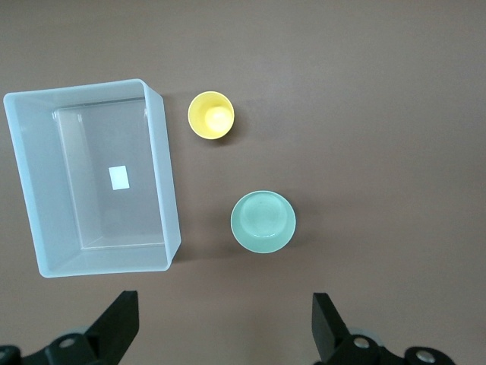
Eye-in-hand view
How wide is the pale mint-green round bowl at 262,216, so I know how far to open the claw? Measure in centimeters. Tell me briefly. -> For the pale mint-green round bowl at 262,216, the width is 12 cm.
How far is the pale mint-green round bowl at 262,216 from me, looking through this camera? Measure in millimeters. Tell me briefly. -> The pale mint-green round bowl at 262,216 lies at roughly 592 mm from the camera.
